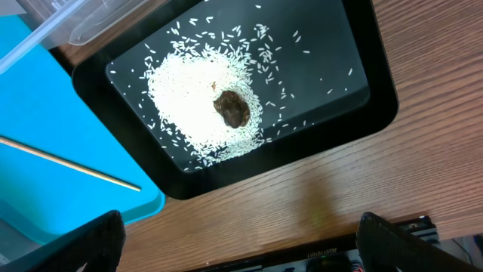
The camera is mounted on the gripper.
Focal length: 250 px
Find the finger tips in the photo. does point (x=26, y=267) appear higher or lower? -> Lower.
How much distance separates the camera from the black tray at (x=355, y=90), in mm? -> About 250 mm.
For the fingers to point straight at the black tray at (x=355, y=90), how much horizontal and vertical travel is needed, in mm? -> Right 117 mm / up 9 mm.
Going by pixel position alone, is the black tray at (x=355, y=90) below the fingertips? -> No.
